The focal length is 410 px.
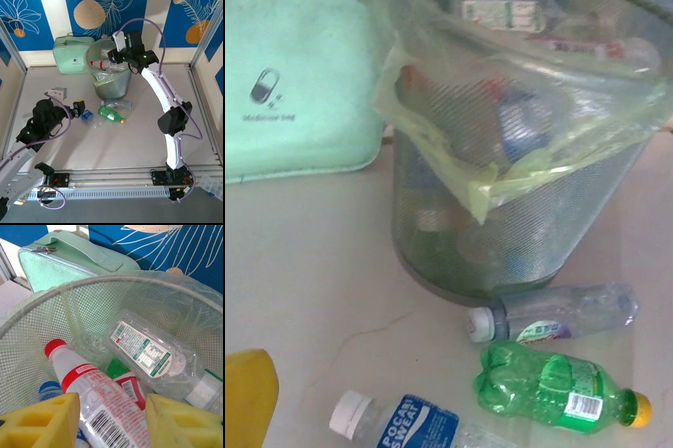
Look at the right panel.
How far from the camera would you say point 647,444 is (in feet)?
1.206

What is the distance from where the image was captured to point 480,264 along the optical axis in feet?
1.259

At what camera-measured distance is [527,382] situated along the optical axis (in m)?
0.336

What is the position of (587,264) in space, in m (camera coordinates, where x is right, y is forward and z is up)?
(0.176, 0.514, -0.052)

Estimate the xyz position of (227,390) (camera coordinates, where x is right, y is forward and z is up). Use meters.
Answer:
(-0.042, 0.081, -0.032)

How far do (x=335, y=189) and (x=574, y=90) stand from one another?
375mm

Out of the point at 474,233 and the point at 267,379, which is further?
the point at 474,233

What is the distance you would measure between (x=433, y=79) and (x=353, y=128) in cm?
28.1

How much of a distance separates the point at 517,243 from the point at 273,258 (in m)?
0.259

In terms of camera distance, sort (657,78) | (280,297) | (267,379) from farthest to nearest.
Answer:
(280,297)
(657,78)
(267,379)

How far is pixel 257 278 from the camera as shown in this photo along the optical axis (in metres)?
0.422

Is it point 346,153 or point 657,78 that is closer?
point 657,78

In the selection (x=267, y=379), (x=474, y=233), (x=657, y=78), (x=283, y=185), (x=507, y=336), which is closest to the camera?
(x=267, y=379)

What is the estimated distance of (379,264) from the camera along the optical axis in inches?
18.04

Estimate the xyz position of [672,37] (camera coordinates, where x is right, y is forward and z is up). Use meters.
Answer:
(0.192, 0.336, 0.160)

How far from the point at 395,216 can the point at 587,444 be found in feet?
0.928

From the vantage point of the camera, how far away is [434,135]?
0.935 ft

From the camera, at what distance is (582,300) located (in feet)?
1.361

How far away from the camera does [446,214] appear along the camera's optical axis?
0.357m

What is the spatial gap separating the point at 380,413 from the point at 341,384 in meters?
0.072

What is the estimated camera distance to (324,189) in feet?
1.725

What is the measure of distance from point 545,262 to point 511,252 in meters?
0.056

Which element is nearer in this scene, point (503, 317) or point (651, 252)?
point (503, 317)
